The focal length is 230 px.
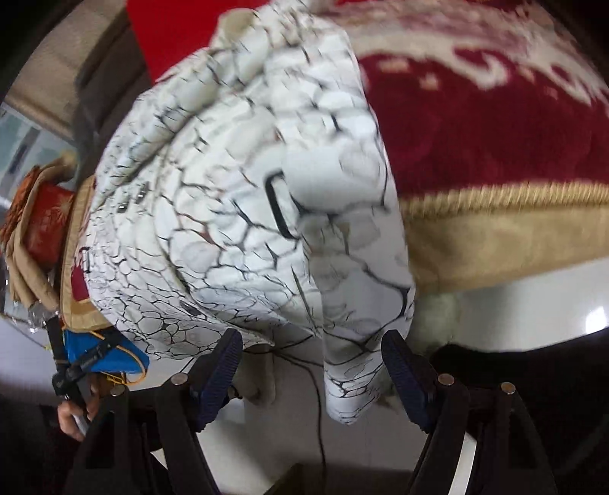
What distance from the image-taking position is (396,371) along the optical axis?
3.17 inches

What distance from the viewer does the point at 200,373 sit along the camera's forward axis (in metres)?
0.070

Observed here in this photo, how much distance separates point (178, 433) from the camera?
42 mm

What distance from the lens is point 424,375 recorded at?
6.7 centimetres

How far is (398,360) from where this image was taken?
0.268 feet

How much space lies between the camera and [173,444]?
1.50 inches

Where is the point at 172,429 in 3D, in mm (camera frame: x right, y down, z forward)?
(-36, 43, 43)

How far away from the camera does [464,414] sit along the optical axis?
4.6cm

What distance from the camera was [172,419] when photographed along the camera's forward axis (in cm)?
4.7

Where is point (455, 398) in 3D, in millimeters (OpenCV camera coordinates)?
(45, 40, 53)

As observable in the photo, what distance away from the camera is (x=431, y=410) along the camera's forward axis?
5.5cm
